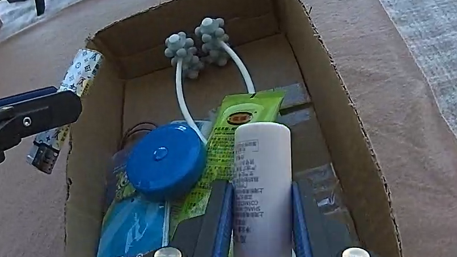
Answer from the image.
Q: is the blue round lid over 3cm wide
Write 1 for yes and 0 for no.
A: 1
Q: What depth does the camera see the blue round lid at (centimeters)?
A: 19.3
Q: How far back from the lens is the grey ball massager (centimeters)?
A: 25.7
